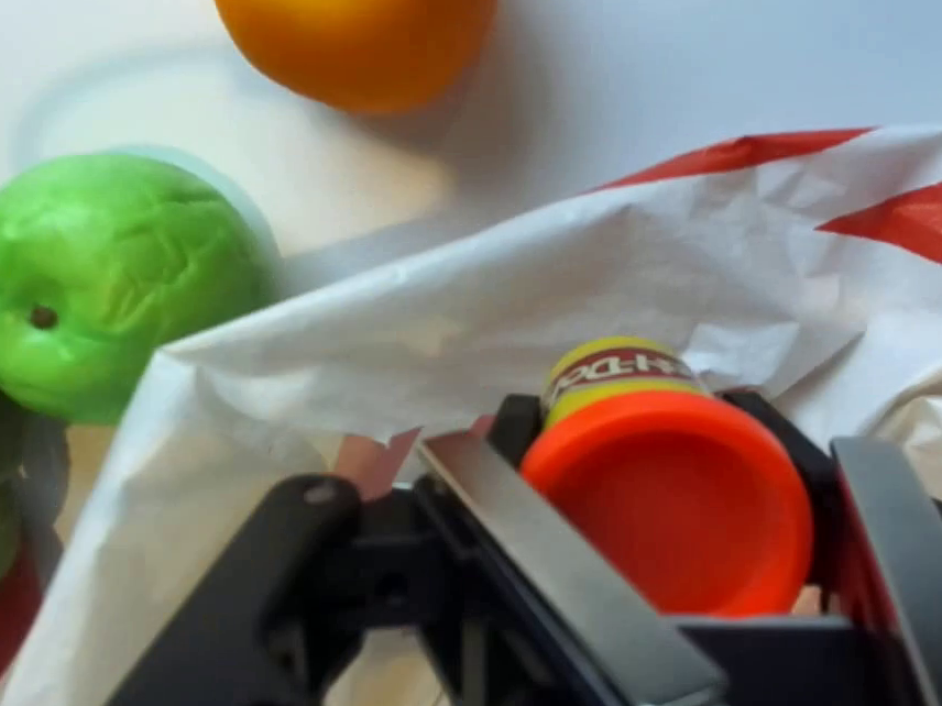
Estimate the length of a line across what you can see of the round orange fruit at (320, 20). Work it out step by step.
True size ≈ 7.0 cm
Endpoints: (222, 20), (493, 20)
Size in pixels = 493 − 222 = 271 px
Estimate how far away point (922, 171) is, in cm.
21.7
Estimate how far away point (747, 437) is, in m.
0.117
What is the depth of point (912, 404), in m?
0.209
